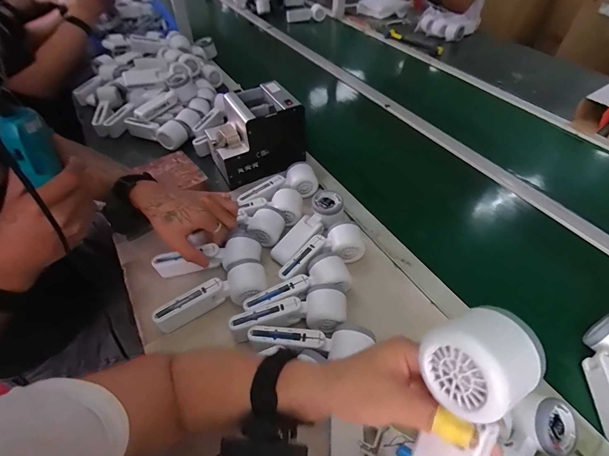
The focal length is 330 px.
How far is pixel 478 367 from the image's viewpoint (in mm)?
190

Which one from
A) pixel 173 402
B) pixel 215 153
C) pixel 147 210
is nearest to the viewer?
pixel 173 402

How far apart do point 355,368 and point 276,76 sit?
1.33m

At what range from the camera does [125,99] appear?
80.0 centimetres

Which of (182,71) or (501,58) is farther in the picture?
(501,58)

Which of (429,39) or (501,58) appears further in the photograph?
(501,58)

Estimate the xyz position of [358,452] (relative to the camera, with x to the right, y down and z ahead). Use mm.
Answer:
(61, 254, 371)

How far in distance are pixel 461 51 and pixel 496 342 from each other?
1980 millimetres

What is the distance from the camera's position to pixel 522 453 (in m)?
0.35

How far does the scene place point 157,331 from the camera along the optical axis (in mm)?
492

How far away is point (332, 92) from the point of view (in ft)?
5.48

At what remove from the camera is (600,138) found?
79.0 centimetres

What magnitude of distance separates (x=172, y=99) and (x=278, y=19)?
2.813 feet

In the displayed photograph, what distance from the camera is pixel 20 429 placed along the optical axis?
198mm

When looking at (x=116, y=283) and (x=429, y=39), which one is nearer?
(x=116, y=283)

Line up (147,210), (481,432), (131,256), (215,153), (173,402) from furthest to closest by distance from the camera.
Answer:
(215,153), (131,256), (147,210), (173,402), (481,432)

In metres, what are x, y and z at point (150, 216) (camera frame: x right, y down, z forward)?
(-0.227, -0.016, 0.489)

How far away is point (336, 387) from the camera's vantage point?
0.858 ft

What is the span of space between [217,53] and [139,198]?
765 millimetres

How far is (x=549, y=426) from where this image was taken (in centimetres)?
35.2

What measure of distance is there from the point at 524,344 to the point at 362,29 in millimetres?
1349

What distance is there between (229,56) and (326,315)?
996mm

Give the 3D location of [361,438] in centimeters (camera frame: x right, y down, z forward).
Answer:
(6.5, 24.2, 37.8)
